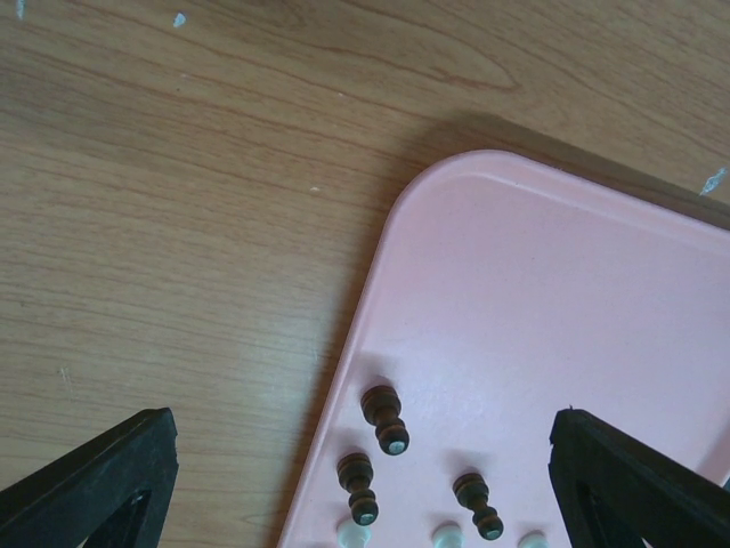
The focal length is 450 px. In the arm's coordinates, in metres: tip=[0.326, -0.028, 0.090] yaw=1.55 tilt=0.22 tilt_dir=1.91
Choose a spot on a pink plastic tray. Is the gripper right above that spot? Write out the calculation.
Pink plastic tray: pixel (533, 291)
Going straight down, the gripper lands at: (320, 297)
Gap right in the picture: about 0.086 m
Gap up in the picture: about -0.003 m
Picture right, in the arm's axes = (cos(yaw), sin(yaw)) = (cos(1.55), sin(1.55)) = (0.021, 1.000)
Picture up, in the arm's axes = (-sin(yaw), cos(yaw)) = (-1.000, 0.021)
Move = gap right * picture right + gap up * picture up = 0.086 * (0.021, 1.000) + (-0.003) * (-1.000, 0.021) = (0.005, 0.086) m
Target = tip + move = (0.326, -0.028) + (0.005, 0.086) = (0.331, 0.058) m
Distance to move = sqrt(0.005^2 + 0.086^2) = 0.086 m
Lined up (within 0.02 m)? 0.086 >= 0.02, so no
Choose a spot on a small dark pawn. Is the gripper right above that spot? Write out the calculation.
Small dark pawn: pixel (354, 468)
Going straight down, the gripper lands at: (320, 297)
Gap right in the picture: about 0.011 m
Gap up in the picture: about -0.075 m
Picture right, in the arm's axes = (cos(yaw), sin(yaw)) = (cos(1.55), sin(1.55)) = (0.021, 1.000)
Picture up, in the arm's axes = (-sin(yaw), cos(yaw)) = (-1.000, 0.021)
Move = gap right * picture right + gap up * picture up = 0.011 * (0.021, 1.000) + (-0.075) * (-1.000, 0.021) = (0.075, 0.009) m
Target = tip + move = (0.326, -0.028) + (0.075, 0.009) = (0.401, -0.019) m
Distance to move = sqrt(0.075^2 + 0.009^2) = 0.076 m
Lined up (within 0.02 m)? 0.076 >= 0.02, so no
